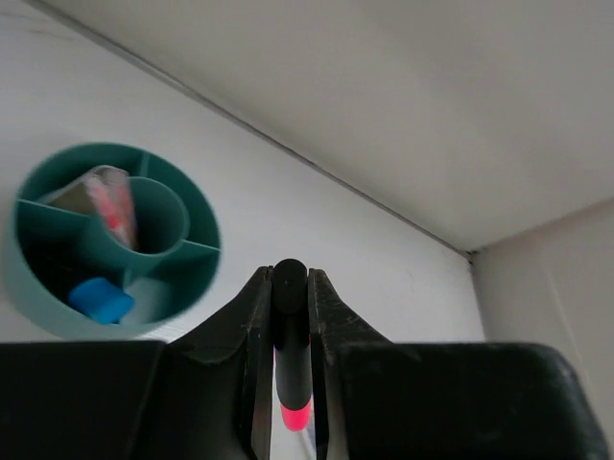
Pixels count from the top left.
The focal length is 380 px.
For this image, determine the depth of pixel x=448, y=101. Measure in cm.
In camera coordinates, pixel x=448, y=101 has a depth of 53.8cm.
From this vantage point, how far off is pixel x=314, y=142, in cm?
In this image, the depth of pixel x=314, y=142 is roughly 61.6cm.
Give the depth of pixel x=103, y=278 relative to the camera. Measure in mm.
Pixel x=103, y=278 has a depth from the camera of 258mm.
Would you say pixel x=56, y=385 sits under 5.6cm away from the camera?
yep
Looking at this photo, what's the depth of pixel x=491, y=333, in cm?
The estimated depth of pixel x=491, y=333 from the camera is 86.2cm.
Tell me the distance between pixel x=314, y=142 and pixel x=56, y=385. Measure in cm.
Taking depth into account, pixel x=314, y=142 and pixel x=56, y=385 are 60.8cm apart.
